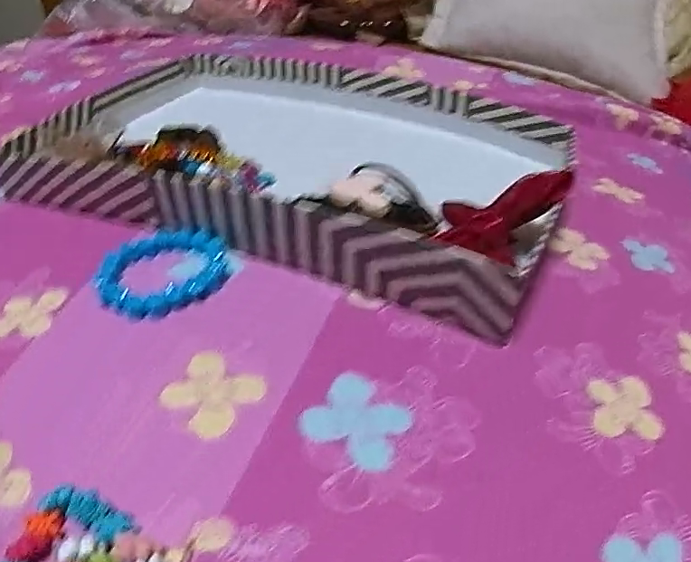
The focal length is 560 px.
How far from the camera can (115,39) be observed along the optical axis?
78.7cm

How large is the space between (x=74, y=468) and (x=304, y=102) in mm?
368

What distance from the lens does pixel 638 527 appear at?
16.4cm

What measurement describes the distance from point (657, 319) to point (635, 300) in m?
0.02

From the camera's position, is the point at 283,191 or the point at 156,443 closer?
the point at 156,443

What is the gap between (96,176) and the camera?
28.0 centimetres

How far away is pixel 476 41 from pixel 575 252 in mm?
670

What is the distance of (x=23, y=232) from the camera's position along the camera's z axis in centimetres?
29.5

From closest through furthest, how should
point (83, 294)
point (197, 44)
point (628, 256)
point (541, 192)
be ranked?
point (83, 294) → point (541, 192) → point (628, 256) → point (197, 44)

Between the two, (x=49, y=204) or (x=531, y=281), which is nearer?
(x=531, y=281)

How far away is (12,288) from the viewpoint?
249mm

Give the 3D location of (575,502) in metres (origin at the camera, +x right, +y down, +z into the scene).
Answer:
(0.082, 0.068, 0.170)

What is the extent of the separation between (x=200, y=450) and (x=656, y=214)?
1.206 feet

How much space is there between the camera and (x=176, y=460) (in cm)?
17.0

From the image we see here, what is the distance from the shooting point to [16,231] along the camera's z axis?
29.7 centimetres

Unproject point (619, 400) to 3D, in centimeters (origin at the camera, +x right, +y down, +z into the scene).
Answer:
(11.7, 4.0, 21.3)

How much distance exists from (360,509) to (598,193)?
321 millimetres

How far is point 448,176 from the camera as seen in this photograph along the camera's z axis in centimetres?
35.6

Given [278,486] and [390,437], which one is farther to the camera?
[390,437]

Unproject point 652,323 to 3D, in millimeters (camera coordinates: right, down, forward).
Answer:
(161, 9, 261)

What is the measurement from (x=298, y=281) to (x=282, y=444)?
0.09m

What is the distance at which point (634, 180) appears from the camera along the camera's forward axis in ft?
1.39

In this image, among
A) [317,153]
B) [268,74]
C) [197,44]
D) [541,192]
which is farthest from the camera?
[197,44]
